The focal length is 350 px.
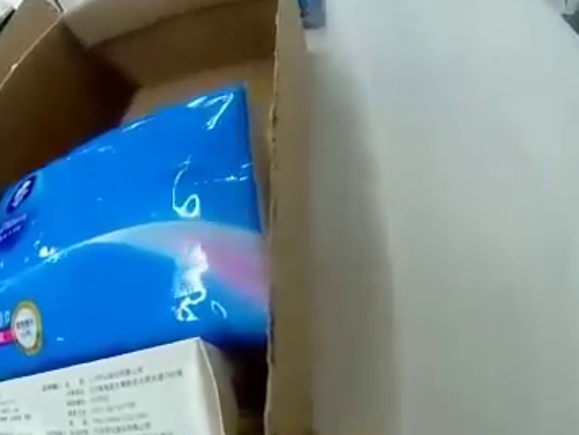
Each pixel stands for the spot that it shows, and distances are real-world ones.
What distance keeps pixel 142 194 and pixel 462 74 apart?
8.17 inches

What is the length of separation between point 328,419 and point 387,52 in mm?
227

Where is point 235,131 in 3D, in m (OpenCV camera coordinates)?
(-0.017, -0.029, 0.111)

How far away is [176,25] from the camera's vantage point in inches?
7.64

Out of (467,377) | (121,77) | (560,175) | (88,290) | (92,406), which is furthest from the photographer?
(121,77)

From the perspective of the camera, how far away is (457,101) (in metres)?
0.184

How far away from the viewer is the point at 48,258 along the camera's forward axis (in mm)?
97

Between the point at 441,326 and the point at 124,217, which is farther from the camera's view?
the point at 441,326

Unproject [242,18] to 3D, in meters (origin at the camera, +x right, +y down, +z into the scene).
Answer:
(-0.030, -0.131, 0.195)

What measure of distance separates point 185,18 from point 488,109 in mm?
194

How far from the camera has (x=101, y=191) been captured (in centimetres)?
10.6

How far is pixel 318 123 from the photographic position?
190mm

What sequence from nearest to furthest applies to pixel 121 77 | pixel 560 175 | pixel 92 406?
pixel 92 406, pixel 560 175, pixel 121 77

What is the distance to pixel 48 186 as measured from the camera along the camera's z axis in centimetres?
11.6

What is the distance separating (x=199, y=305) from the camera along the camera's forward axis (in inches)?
3.30

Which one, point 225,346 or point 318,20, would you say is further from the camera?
point 318,20

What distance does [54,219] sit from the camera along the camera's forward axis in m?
0.105

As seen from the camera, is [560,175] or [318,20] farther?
[318,20]

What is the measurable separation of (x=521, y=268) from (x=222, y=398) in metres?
0.136

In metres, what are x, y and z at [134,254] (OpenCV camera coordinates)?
(-0.044, 0.009, 0.092)

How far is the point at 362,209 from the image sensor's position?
15.7 centimetres

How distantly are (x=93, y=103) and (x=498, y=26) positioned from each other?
12.96 inches

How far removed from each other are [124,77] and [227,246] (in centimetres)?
21.1
